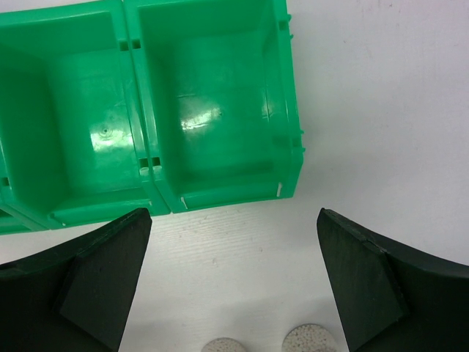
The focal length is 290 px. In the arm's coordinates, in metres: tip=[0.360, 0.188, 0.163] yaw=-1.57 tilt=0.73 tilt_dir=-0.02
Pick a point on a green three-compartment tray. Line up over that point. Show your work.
Green three-compartment tray: at (155, 105)
Where the gripper would land: (231, 178)
Gap right in the picture ≈ -0.059 m
Gap up in the picture ≈ 0.065 m
Picture right, in the arm's axes = (cos(yaw), sin(yaw)) = (cos(-1.57), sin(-1.57)) = (0.001, -1.000)
Picture up, in the arm's axes = (-sin(yaw), cos(yaw)) = (1.000, 0.001)
Move = gap right × picture right + gap up × picture up = -0.059 × (0.001, -1.000) + 0.065 × (1.000, 0.001) = (0.065, 0.059) m
New position = tip + move = (0.360, 0.188) + (0.065, 0.059) = (0.425, 0.247) m
Length of the move = √(0.065² + 0.059²) = 0.088 m
Lined up before the move (within 0.02 m)? 0.088 ≥ 0.02, so no
